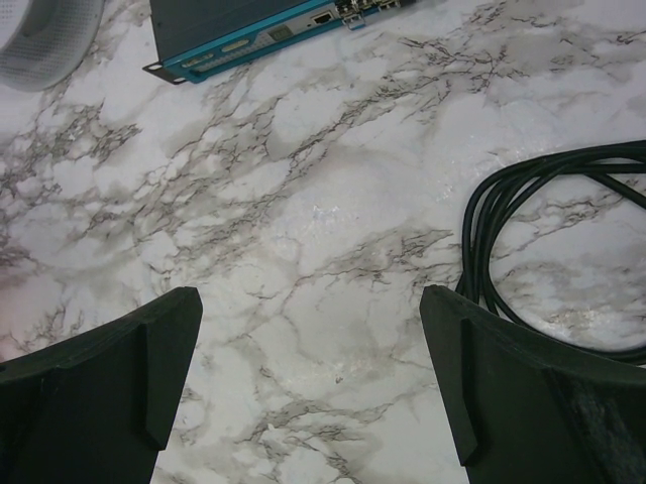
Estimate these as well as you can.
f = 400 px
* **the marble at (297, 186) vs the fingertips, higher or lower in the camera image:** Higher
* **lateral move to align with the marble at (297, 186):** Left by 1.7 cm
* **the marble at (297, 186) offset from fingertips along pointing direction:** 17.6 cm
